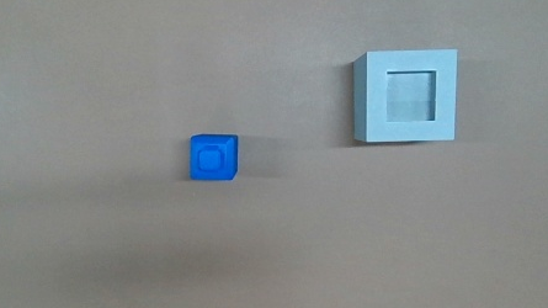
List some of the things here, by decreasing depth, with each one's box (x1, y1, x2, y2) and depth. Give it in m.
- blue cube: [190, 134, 238, 181], 0.514 m
- light blue square block: [353, 49, 457, 143], 0.485 m

